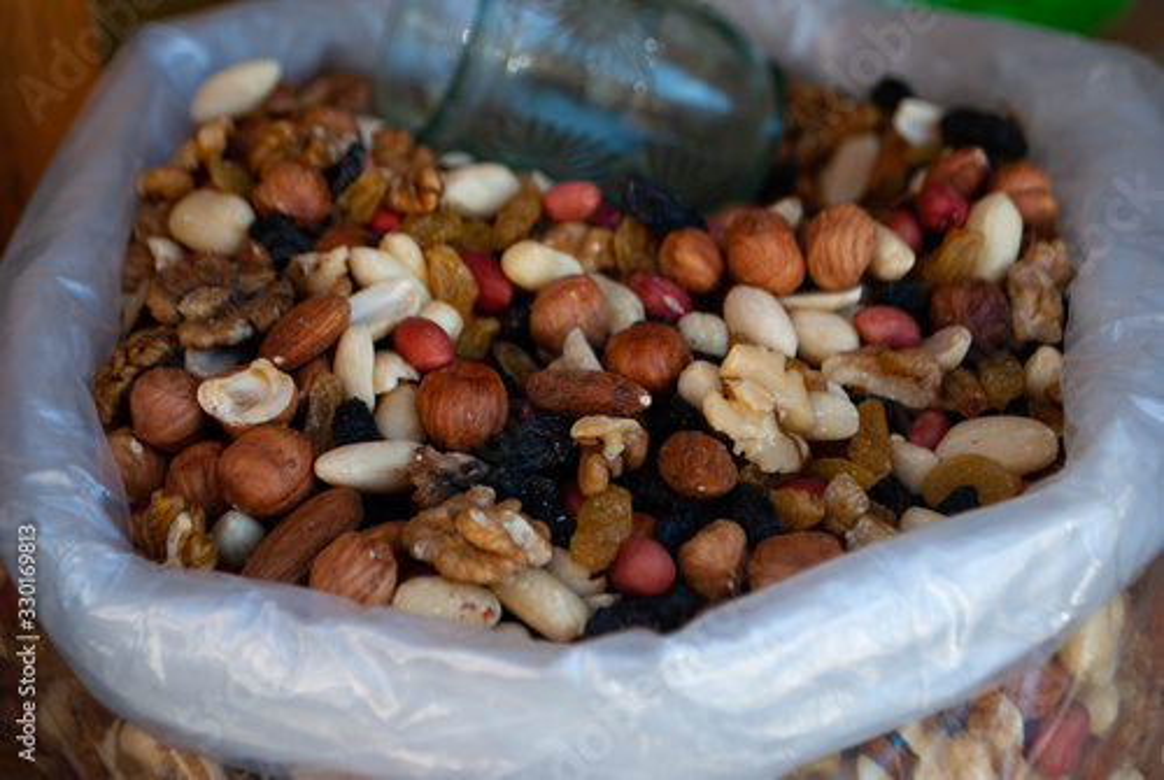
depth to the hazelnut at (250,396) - 26.6 cm
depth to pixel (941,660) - 22.8 cm
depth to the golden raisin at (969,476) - 26.7 cm
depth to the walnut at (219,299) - 28.1 cm
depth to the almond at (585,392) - 26.7 cm
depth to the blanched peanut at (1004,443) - 27.2 cm
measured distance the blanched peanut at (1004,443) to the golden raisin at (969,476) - 1.0 cm
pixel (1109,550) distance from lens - 23.7 cm
